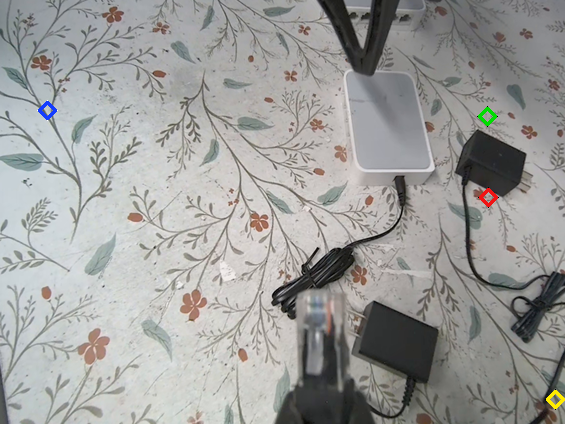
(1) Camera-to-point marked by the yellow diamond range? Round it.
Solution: The depth is 0.21 m.
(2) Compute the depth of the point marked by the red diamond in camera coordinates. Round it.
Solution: It's roughly 0.28 m from the lens.
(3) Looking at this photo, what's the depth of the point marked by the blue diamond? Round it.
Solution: I'd say 0.30 m.
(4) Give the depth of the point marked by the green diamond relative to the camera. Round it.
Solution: Around 0.31 m.
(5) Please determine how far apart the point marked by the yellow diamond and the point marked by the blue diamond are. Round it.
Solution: Just about 0.45 m.
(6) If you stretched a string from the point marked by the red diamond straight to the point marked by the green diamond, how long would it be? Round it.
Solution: approx 0.09 m
